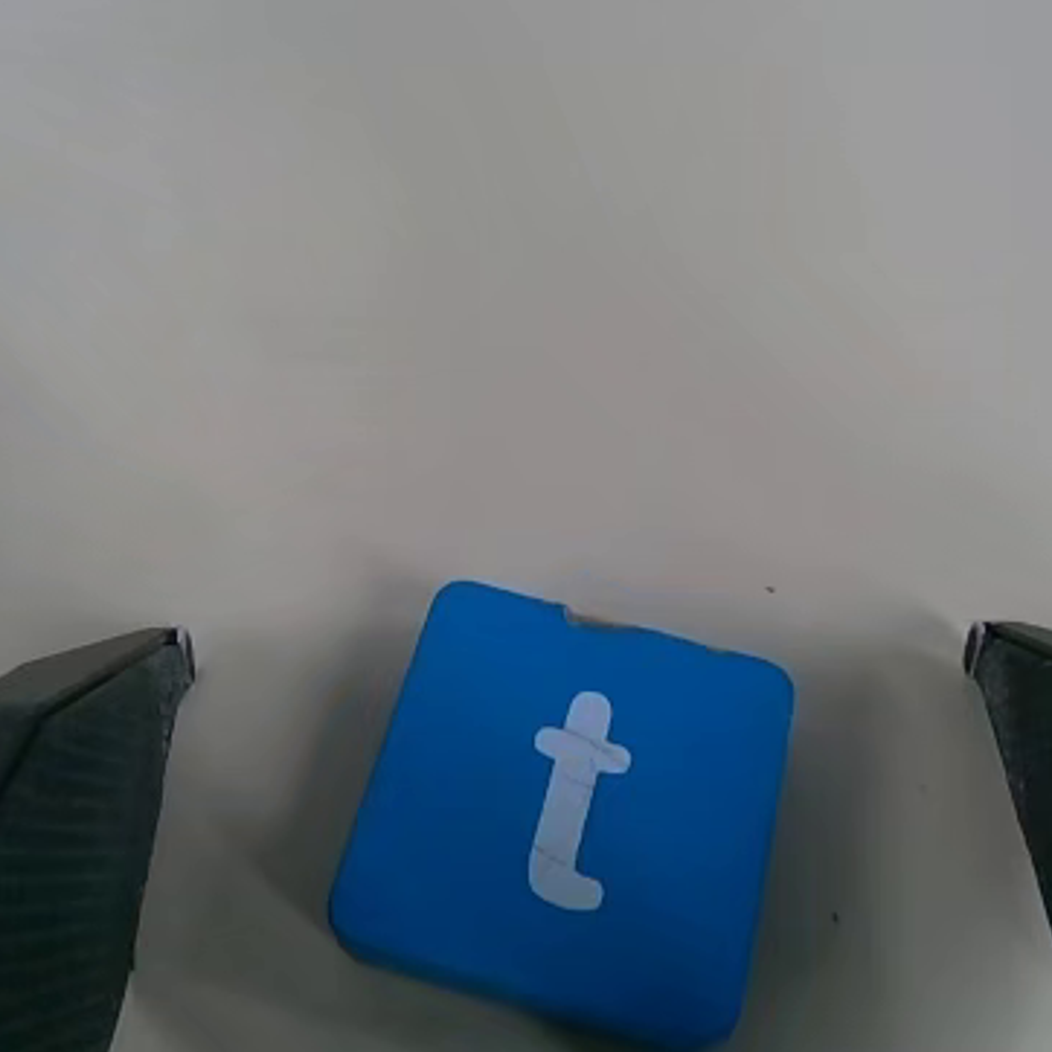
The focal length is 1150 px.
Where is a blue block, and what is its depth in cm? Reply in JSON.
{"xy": [559, 844], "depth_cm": 8.5}
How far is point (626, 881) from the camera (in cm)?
8.4
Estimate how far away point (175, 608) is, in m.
0.108
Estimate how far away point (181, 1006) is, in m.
0.091
